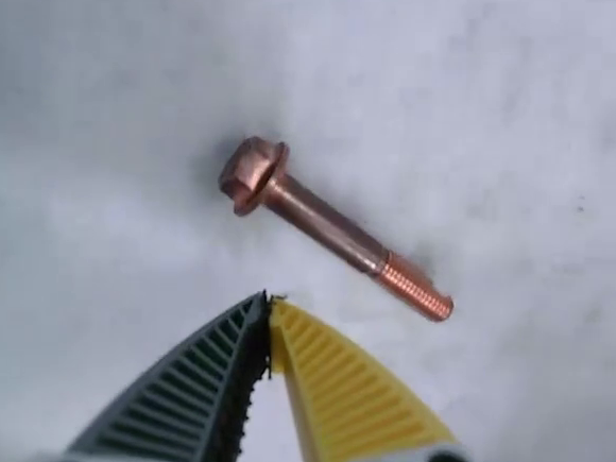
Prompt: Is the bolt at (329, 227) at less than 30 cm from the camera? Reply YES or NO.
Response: YES

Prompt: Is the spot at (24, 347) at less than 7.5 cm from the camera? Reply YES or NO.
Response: NO

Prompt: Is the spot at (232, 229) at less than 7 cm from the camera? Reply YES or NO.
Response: NO

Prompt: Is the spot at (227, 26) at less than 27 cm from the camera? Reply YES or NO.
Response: YES

